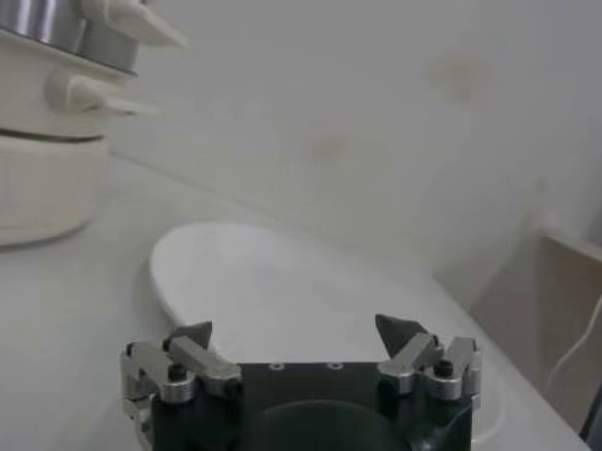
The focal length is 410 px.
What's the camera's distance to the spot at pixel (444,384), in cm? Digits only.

15

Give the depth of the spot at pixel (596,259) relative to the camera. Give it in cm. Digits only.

58

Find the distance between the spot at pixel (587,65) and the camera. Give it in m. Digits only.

0.66

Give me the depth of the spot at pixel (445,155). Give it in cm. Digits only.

68

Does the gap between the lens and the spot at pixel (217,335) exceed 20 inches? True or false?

false

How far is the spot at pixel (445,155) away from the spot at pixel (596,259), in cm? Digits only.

26

